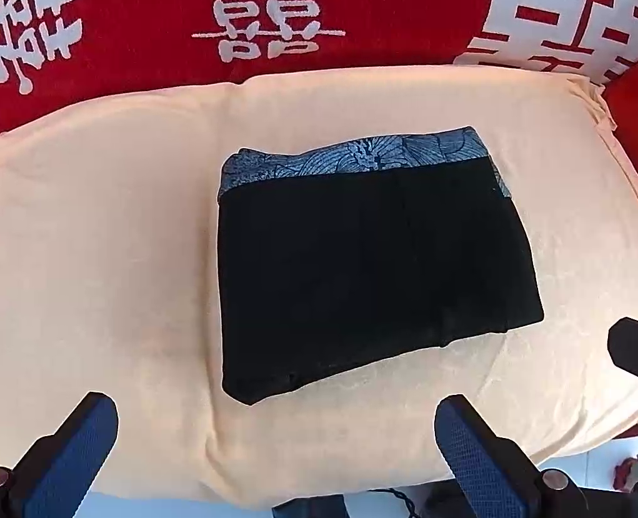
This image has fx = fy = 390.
(1) How far off is the spot at pixel x=75, y=365 from whoever took this picture?
Solution: 35.7 centimeters
(2) How far off is the cream cushion located at x=72, y=259 from whoever took this picture?
Solution: 40.0 centimeters
(3) How far off is the spot at pixel x=149, y=412 from whoever took this picture?
Solution: 35.7 centimeters
(4) How far off is the spot at pixel x=197, y=482 from whoever took this picture?
Solution: 36.3 centimeters
(5) How far off is the spot at pixel x=159, y=442 from whoever took this picture?
Solution: 35.4 centimeters
(6) How far off is the spot at pixel x=284, y=45 from whoever took this picture?
Solution: 46.3 centimeters
(7) In this picture, how far from the camera is the spot at pixel x=545, y=226?
Solution: 42.3 centimeters
